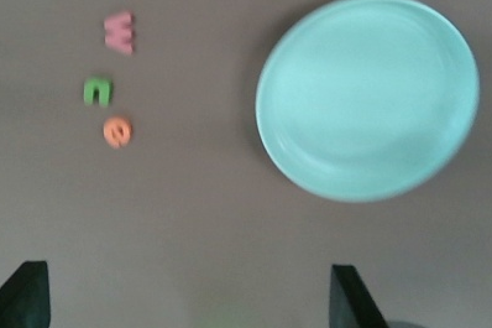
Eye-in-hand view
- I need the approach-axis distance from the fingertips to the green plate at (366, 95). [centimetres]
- About 28.7 cm.
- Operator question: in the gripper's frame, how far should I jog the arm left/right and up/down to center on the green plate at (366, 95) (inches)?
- Right: 5.7 in, then up: 1.2 in.
